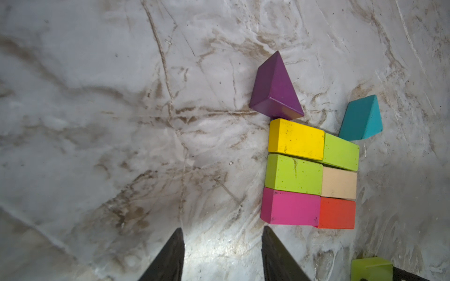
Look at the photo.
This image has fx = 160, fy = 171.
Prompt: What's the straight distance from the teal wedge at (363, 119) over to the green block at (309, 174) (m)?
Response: ~0.096 meters

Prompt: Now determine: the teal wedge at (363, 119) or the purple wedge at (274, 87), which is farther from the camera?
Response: The teal wedge is further away.

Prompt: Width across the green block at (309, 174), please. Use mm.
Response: Maybe 30 millimeters.

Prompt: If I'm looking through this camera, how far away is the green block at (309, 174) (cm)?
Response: About 15.7 centimeters from the camera.

